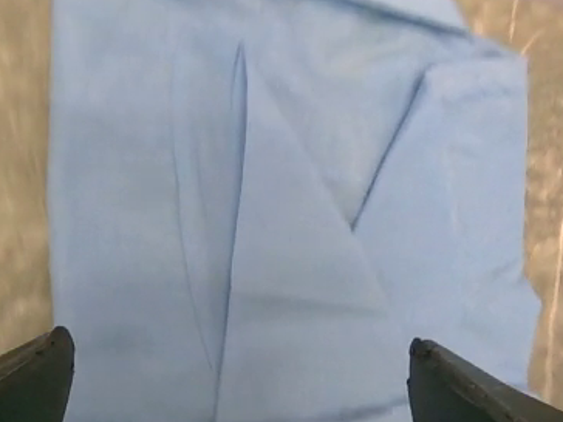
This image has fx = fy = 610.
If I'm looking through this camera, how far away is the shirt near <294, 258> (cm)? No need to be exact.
30 centimetres.
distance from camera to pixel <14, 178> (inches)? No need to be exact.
10 inches.
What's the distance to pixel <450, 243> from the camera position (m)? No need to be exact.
0.34 metres.
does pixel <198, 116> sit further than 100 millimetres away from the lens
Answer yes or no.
Yes.
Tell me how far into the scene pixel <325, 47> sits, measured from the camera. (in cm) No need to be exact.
32 centimetres.
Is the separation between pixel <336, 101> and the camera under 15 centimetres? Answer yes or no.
No.
